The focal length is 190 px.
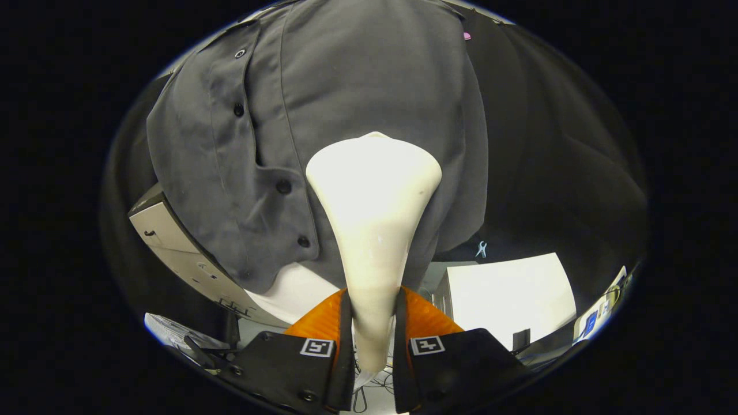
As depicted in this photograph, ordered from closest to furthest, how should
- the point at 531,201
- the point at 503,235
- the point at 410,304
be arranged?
1. the point at 410,304
2. the point at 531,201
3. the point at 503,235

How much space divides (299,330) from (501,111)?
41.05 inches

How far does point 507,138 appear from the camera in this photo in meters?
0.683

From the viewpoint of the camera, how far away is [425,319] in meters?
0.085

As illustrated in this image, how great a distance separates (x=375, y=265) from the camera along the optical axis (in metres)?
0.117

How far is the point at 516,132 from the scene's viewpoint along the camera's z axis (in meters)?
0.641

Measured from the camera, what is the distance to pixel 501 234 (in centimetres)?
108.4

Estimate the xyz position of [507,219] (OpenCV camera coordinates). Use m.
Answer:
(0.876, 0.074, 0.995)

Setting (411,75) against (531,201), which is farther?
(531,201)

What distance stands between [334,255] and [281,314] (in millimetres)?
276

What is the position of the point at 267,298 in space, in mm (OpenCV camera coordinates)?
(-205, 194, 272)

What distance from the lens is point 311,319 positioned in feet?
0.278

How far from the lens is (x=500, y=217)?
100.3 centimetres

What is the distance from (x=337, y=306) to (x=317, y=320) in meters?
0.021

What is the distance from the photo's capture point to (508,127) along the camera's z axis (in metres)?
0.642

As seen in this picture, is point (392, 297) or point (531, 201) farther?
point (531, 201)

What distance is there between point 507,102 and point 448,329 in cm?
102.7
